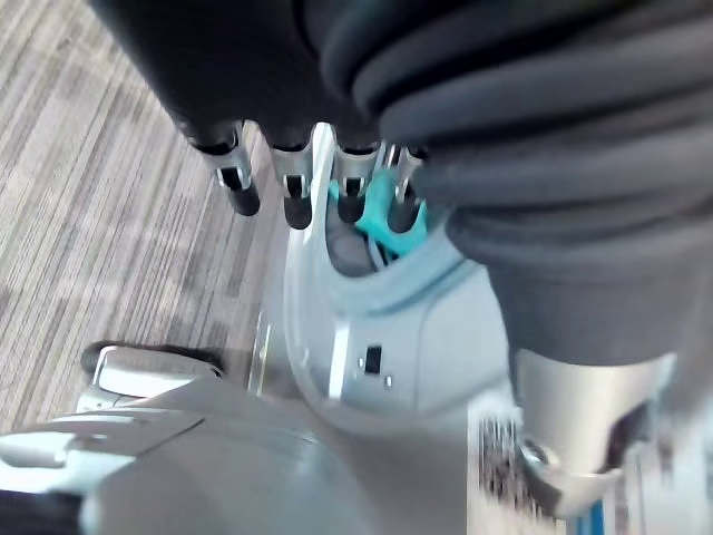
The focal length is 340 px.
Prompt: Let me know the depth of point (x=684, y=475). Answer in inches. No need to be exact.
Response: Approx. 5 in.

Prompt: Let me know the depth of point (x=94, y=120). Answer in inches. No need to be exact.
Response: Approx. 22 in.

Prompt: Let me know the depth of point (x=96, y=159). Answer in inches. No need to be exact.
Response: Approx. 21 in.

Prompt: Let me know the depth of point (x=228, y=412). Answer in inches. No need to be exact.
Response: Approx. 5 in.

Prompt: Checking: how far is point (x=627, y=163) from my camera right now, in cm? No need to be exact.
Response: Approx. 4 cm.

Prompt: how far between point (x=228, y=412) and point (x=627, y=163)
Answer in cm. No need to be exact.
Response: Approx. 15 cm.

